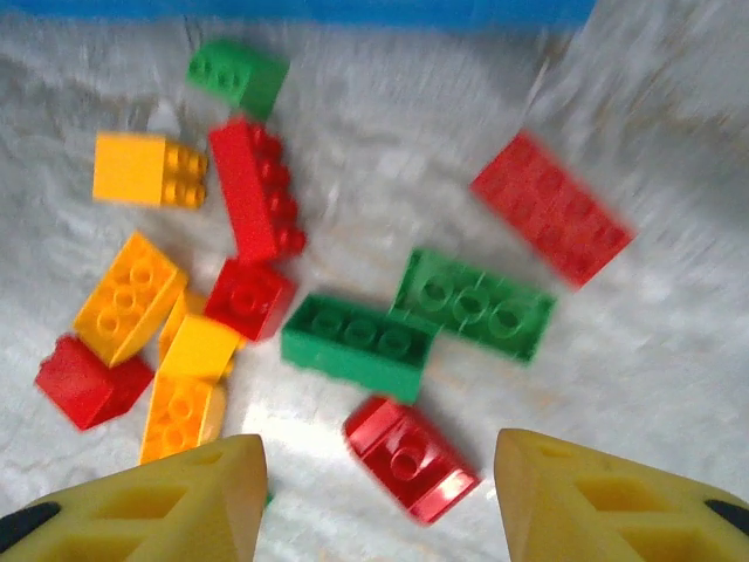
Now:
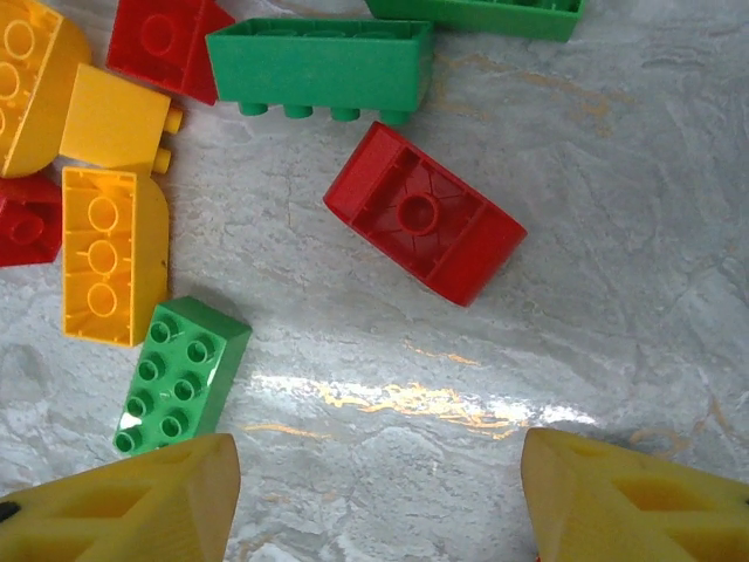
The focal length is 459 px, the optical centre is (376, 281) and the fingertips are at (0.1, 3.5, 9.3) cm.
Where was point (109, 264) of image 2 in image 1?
[179, 441]
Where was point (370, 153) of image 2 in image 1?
[380, 414]
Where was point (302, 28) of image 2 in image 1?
[344, 316]
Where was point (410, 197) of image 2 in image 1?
[402, 454]
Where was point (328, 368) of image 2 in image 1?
[327, 537]
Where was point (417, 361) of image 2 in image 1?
[393, 545]
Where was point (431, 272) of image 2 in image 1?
[410, 508]
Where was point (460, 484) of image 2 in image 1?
out of view
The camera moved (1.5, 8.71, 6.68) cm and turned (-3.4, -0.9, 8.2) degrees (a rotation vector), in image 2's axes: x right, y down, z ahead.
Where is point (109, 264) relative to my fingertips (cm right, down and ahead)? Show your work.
In image 1: (179, 441)
Lens distortion: small
With the camera's turn undone = (179, 441) rotated by (3.4, 0.9, -8.2) degrees = (214, 435)
Parallax in y = 435 - 264 = 171 px
Pixels from centre = 435 - 281 = 154 px
Depth = (focal length * move down - pixels from centre * move ahead) / parallax = (459 * 8.71 - 154 * 6.68) / 171 = (3997.89 - 1028.72) / 171 = 2969.17 / 171 = 17.4 cm
Right of the camera = (x - centre x) * depth / focal length = (109 - 376) * 17.4 / 459 = -10.1 cm
Down from the camera = (y - centre y) * depth / focal length = (264 - 281) * 17.4 / 459 = -0.6 cm
Offset = (right, down, depth) - fingertips = (-10.1, -0.6, 17.4) - (0.1, 3.5, 9.3) = (-10.2, -4.1, 8.1) cm
Would the fingertips close on that exact spot? no
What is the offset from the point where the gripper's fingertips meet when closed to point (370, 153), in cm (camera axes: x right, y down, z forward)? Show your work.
In image 1: (380, 414)
Lens distortion: small
With the camera's turn undone = (380, 414) rotated by (3.4, 0.9, -8.2) degrees = (404, 383)
Parallax in y = 383 - 153 = 230 px
Pixels from centre = 383 - 281 = 102 px
Depth = (focal length * move down - pixels from centre * move ahead) / parallax = (459 * 8.71 - 102 * 6.68) / 230 = (3997.89 - 681.36) / 230 = 3316.53 / 230 = 14.4 cm
Right of the camera = (x - centre x) * depth / focal length = (370 - 376) * 14.4 / 459 = -0.2 cm
Down from the camera = (y - centre y) * depth / focal length = (153 - 281) * 14.4 / 459 = -4.0 cm
Offset = (right, down, depth) - fingertips = (-0.2, -4.0, 14.4) - (0.1, 3.5, 9.3) = (-0.3, -7.5, 5.1) cm
Would the fingertips close on that exact spot? no
